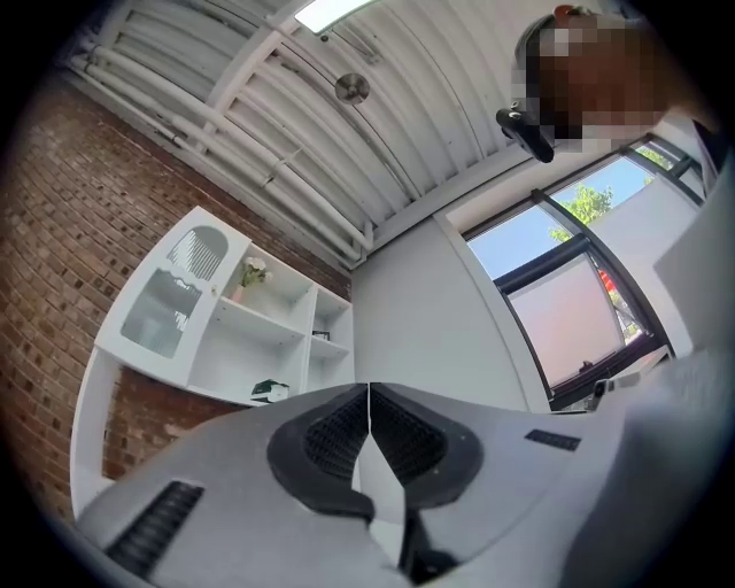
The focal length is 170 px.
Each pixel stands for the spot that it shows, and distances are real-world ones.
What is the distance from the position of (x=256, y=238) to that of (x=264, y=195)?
36.5cm

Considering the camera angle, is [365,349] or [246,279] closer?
[246,279]

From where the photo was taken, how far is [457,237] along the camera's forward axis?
1.28 meters

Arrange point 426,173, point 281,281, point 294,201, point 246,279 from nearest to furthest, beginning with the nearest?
1. point 246,279
2. point 281,281
3. point 294,201
4. point 426,173

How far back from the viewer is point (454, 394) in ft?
2.69

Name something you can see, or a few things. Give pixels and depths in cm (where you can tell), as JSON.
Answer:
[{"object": "white wall shelf", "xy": [218, 343], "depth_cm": 66.1}, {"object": "brick wall", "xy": [69, 229]}]

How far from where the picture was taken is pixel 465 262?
114.2cm

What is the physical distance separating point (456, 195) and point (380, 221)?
2.739ft

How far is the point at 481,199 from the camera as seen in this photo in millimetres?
1353

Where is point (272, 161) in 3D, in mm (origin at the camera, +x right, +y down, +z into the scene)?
(-675, -943, 951)

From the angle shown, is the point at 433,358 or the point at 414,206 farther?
the point at 414,206

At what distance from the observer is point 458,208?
1.43 metres

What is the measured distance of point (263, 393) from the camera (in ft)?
1.80

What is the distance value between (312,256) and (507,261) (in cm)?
181.2

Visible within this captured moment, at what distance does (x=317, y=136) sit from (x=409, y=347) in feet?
6.09

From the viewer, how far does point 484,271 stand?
1021 millimetres

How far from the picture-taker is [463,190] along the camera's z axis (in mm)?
1377

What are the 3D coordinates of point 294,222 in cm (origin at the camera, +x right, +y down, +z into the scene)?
(-63.9, -62.8, 136.9)
